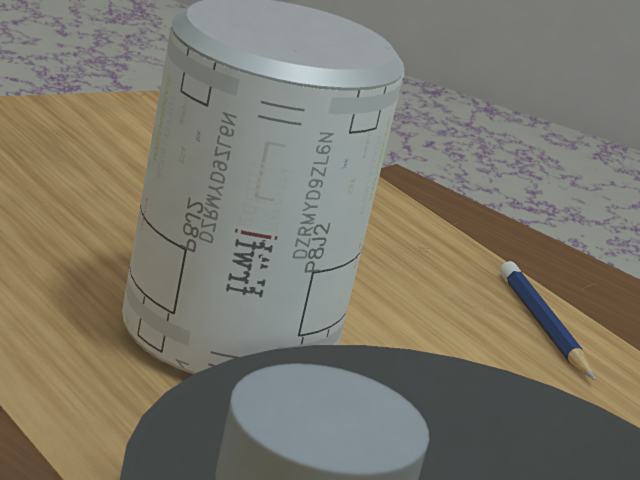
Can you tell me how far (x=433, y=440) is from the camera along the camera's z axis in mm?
458

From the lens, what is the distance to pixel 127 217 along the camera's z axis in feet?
1.913

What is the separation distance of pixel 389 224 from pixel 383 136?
16.9 centimetres

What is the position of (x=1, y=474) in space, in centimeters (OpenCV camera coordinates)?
(-8.8, 6.5, 41.3)

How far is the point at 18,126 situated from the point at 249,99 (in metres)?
0.235

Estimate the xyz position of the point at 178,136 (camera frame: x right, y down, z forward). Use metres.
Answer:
(-0.043, -0.031, 0.455)

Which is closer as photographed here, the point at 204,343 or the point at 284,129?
the point at 284,129

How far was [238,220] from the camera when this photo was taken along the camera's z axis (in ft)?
1.485

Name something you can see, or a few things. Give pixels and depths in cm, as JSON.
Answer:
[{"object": "can", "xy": [257, 181], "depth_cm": 44.7}]

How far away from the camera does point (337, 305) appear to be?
48.3cm

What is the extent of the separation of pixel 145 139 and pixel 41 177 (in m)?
0.073

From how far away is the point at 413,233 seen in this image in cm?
62.7

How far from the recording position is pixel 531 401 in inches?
18.40

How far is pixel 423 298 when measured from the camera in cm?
57.1

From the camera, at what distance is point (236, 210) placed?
45.1 centimetres

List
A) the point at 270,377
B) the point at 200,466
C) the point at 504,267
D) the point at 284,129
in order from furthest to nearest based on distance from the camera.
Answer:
the point at 504,267
the point at 284,129
the point at 200,466
the point at 270,377

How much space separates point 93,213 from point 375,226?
120 mm

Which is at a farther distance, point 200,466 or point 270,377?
point 200,466
